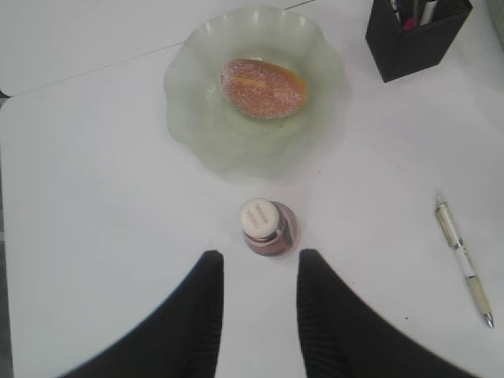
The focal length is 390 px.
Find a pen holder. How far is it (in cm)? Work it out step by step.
Pixel: (402, 53)
Opposite edges: (367, 40), (452, 40)
Size in the image = 452 - 367 = 85 px
Actual size ~ 10.0 cm
Distance = focal length * actual size / size in the image = 390 * 10.0 / 85 = 45.9 cm
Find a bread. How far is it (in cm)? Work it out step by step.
Pixel: (263, 90)
Opposite edges: (220, 80), (307, 101)
Size in the image = sqrt((307 - 220)**2 + (101 - 80)**2) = 89 px
Actual size ~ 11.1 cm
Distance = focal length * actual size / size in the image = 390 * 11.1 / 89 = 48.6 cm
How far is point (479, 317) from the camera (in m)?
0.415
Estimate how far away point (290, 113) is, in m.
0.473
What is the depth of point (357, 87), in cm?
50.0
